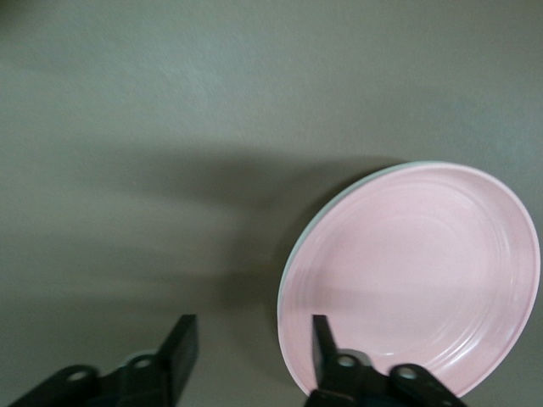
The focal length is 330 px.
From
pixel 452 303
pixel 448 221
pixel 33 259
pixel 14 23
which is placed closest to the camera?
pixel 14 23

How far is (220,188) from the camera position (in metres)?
0.22

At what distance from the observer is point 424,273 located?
25.1 cm

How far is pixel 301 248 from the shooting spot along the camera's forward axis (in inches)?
8.54

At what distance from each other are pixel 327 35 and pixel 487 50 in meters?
0.11

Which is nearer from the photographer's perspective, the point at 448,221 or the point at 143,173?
the point at 143,173

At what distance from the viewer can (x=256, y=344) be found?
25.2cm

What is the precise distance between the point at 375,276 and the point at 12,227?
0.25 m

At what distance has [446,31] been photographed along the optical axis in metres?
0.22

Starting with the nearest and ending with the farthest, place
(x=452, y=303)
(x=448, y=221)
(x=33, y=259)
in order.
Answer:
1. (x=33, y=259)
2. (x=448, y=221)
3. (x=452, y=303)

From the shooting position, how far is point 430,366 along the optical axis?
269mm

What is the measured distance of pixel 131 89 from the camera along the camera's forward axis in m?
0.20

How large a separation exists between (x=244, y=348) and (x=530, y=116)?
0.28m

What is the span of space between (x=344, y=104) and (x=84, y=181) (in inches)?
6.85

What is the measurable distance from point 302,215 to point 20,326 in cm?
20.5

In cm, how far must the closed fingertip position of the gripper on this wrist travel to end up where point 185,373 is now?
3.7

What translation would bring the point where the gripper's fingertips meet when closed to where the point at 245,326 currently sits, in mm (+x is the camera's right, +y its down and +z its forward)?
(-11, 27, 82)

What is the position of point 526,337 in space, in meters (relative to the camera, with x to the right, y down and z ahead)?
(0.227, 0.117, 0.293)

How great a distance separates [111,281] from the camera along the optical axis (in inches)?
8.76

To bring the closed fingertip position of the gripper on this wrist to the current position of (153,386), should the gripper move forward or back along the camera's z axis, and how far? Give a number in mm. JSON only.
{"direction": "back", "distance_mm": 66}

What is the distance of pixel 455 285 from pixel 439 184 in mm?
88

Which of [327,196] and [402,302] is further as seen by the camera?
[402,302]

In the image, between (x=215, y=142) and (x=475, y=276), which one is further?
(x=475, y=276)

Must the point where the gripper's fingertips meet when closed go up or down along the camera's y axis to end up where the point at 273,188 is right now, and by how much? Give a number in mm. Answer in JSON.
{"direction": "up", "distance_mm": 75}

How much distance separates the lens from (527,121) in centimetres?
24.1

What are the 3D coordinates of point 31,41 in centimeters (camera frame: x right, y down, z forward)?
(-13.5, -9.3, 18.2)

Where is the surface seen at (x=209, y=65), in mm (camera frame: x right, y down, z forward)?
(-39, -86, 199)
